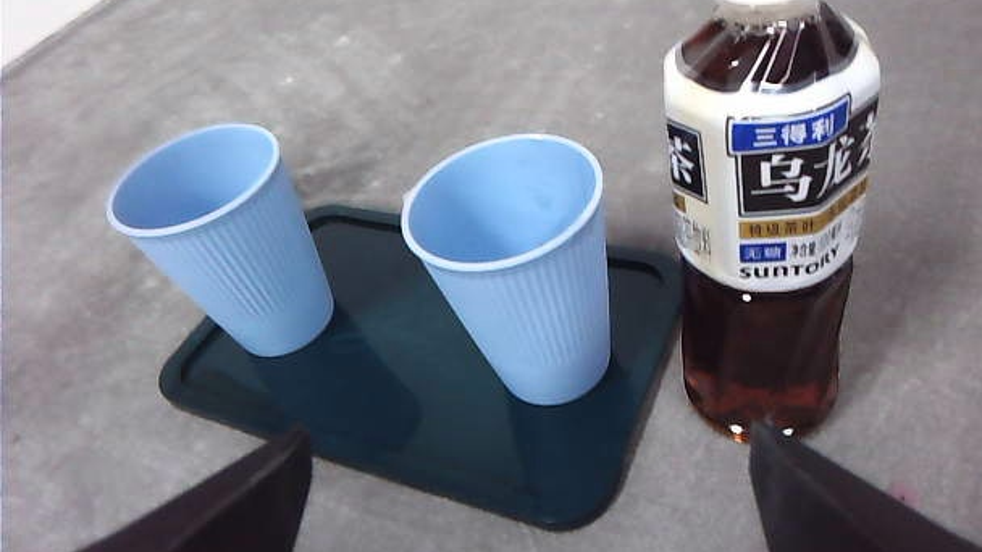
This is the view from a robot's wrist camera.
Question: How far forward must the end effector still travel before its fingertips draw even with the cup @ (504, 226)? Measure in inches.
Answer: The forward offset of the cup @ (504, 226) from the gripper's fingertips along the tool axis is 8.5 inches.

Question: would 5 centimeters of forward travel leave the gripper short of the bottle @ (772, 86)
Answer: Yes

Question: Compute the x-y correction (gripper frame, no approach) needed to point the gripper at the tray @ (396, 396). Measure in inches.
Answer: To line the gripper up with the tray @ (396, 396) in its own frame, it should move 2.7 inches to the left and 4.6 inches down.

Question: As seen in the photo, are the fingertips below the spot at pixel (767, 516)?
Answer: No.

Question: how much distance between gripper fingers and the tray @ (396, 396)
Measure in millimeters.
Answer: The gap from the gripper tips to the tray @ (396, 396) is around 253 millimeters.

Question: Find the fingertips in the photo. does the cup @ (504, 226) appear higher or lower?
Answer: In the photo, the cup @ (504, 226) appears higher than the fingertips.

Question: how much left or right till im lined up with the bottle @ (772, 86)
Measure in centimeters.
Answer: To line the gripper up with the bottle @ (772, 86), it needs to move 6.5 centimeters to the right.

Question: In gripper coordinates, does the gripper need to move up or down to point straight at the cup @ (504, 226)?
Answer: In the end effector's frame, pointing straight at the cup @ (504, 226) requires the gripper to move down.

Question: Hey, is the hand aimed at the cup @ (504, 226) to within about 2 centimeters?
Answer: No

